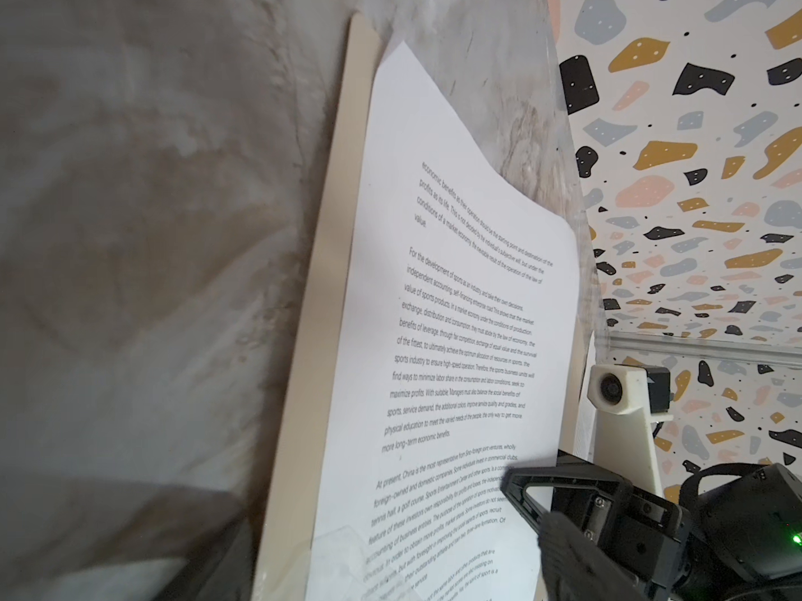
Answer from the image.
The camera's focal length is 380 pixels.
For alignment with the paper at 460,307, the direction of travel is right.
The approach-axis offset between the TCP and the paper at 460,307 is 106 mm.
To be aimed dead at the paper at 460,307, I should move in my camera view up.
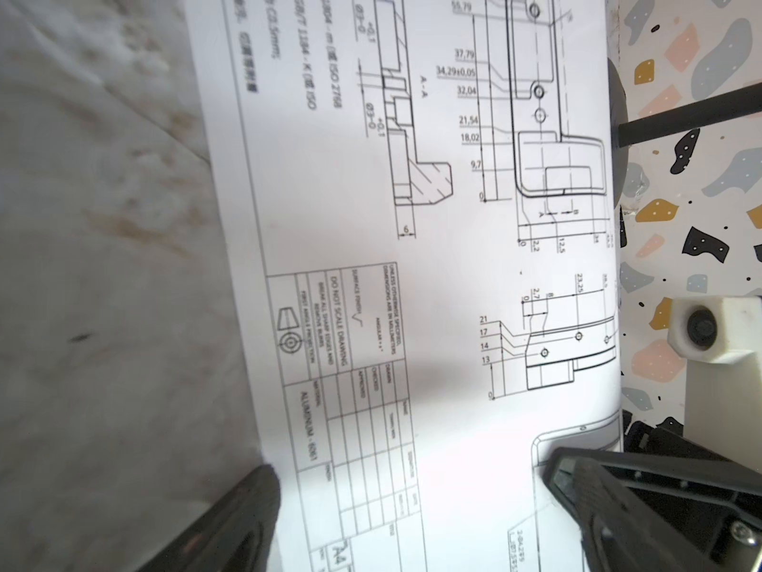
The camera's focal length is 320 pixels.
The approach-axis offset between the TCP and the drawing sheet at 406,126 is 51 mm.
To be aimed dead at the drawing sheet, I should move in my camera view up.
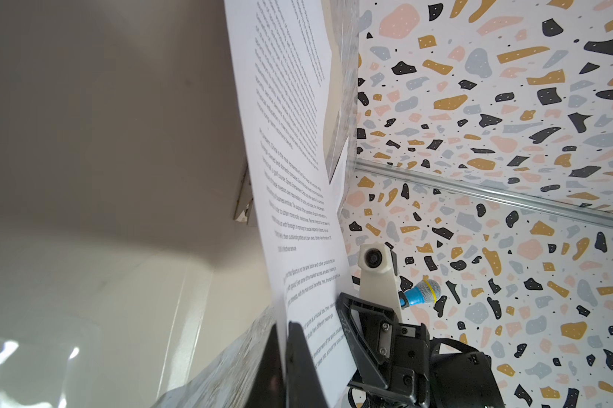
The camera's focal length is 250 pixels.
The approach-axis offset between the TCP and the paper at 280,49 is 117 mm.
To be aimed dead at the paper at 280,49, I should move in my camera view up.
